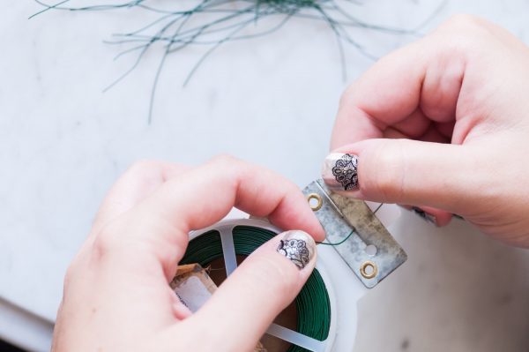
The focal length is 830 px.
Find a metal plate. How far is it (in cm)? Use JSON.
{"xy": [361, 236], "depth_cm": 29.9}
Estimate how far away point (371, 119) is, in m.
0.308
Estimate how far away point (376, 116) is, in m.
0.307
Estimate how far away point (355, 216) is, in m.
0.300
